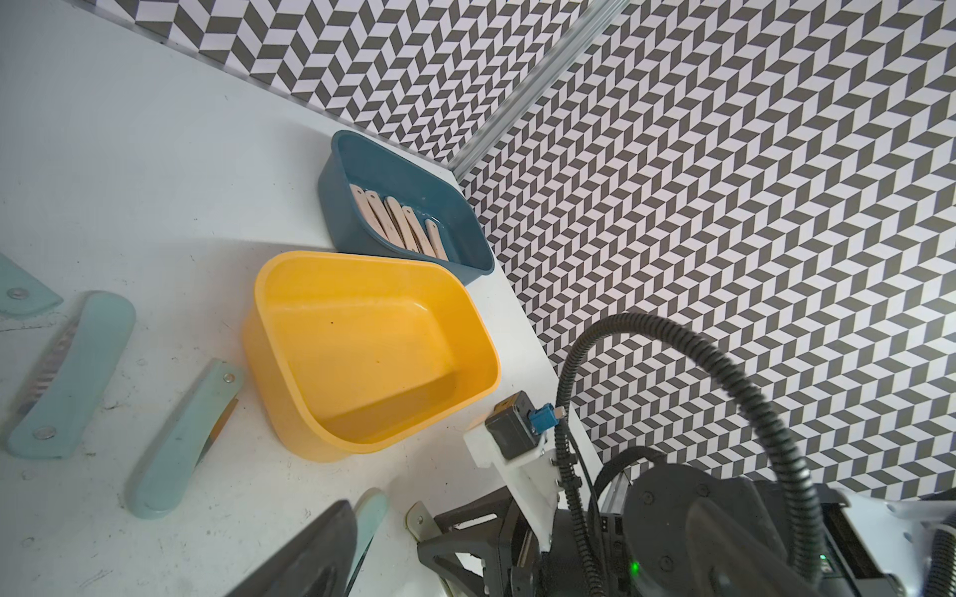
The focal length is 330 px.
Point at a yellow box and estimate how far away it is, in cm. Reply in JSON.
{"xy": [370, 349], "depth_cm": 36.4}
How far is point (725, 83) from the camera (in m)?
0.574
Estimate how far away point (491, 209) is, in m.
0.818
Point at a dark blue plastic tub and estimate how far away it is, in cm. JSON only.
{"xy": [363, 164], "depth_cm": 44.8}
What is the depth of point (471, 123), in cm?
72.8
